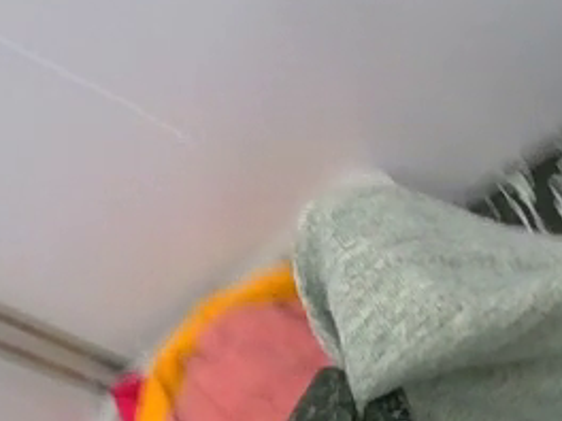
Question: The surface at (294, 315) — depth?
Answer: 25.0 inches

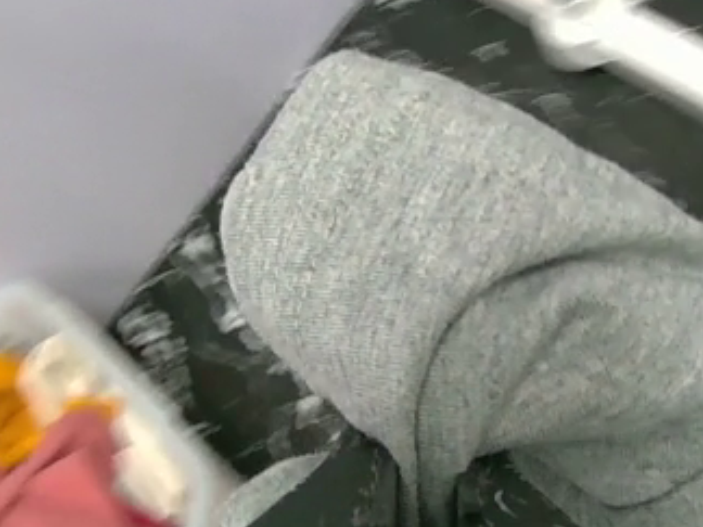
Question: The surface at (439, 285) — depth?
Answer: 4.1 inches

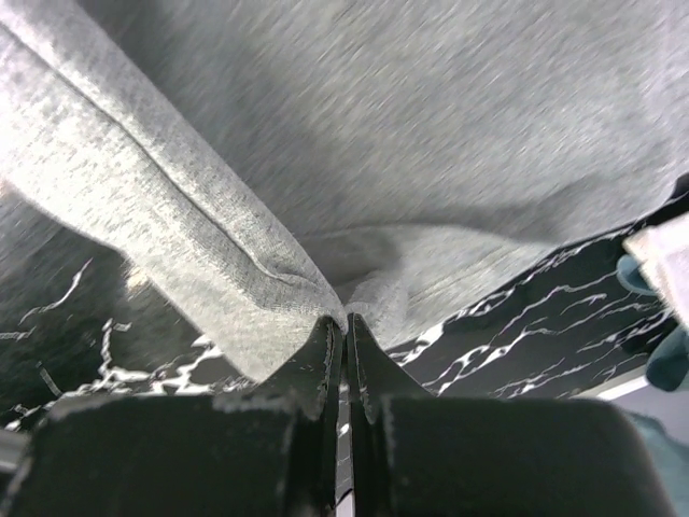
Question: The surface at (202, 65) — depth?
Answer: 5.2 inches

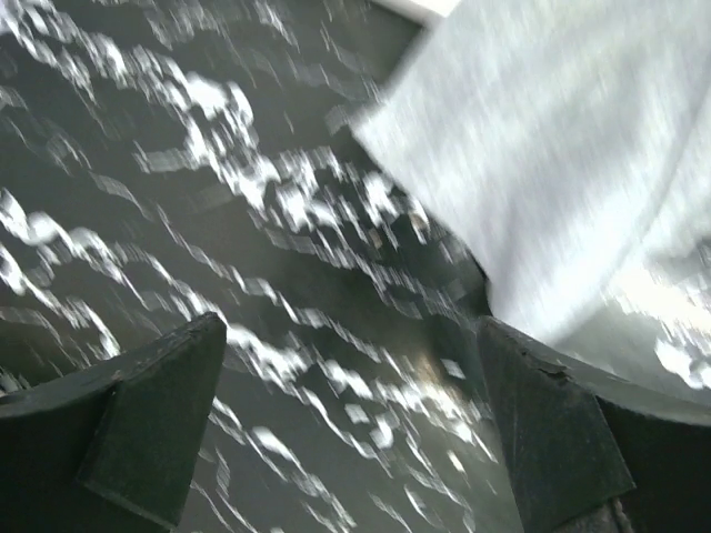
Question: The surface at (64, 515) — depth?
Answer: 2.8 inches

